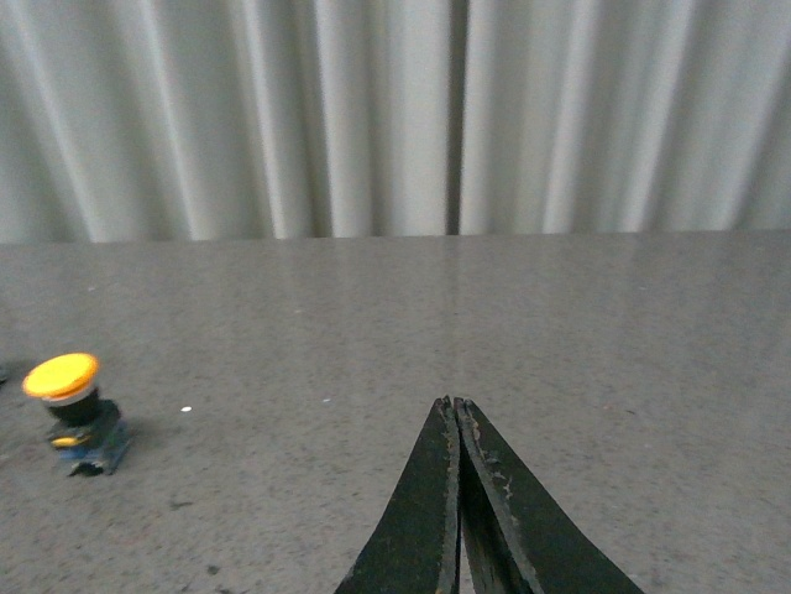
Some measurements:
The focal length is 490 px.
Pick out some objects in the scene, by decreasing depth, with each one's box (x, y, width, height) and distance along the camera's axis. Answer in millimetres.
1. white curtain: [0, 0, 791, 243], 646 mm
2. black toy with yellow top: [23, 353, 107, 122], 308 mm

